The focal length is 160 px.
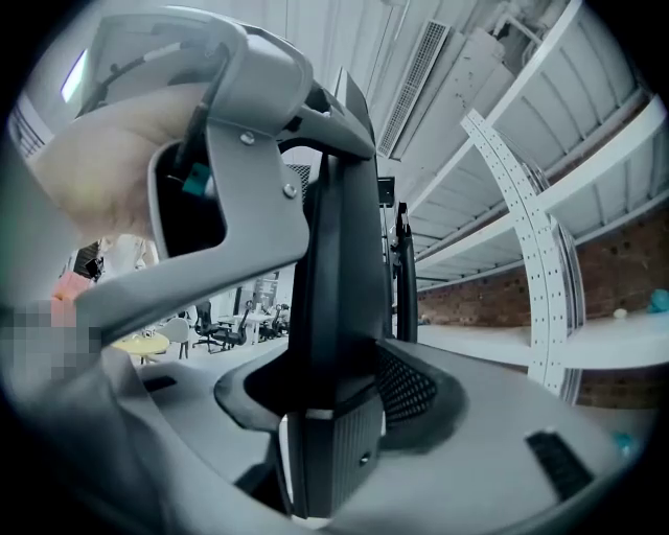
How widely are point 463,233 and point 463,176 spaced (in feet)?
2.28

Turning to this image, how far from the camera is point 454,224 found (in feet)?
3.70

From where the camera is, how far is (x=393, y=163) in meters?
1.49

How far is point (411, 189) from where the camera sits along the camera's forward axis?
2.11 meters

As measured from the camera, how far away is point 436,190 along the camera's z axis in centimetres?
80.8

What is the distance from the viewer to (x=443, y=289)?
1.41 metres

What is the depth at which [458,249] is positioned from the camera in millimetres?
595

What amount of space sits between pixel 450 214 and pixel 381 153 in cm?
91.1

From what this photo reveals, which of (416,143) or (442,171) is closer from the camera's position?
(442,171)

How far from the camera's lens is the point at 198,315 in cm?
235.9

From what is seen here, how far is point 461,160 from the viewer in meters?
0.56

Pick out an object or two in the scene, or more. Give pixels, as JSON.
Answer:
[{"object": "screen", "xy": [387, 191]}]

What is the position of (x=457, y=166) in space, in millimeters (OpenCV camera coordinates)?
(589, -489, 594)

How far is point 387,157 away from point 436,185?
2.817 ft

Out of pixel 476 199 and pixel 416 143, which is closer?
pixel 476 199

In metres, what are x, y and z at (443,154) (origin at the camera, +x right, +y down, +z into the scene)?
(0.999, -1.055, 1.143)

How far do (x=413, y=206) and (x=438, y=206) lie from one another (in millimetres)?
184
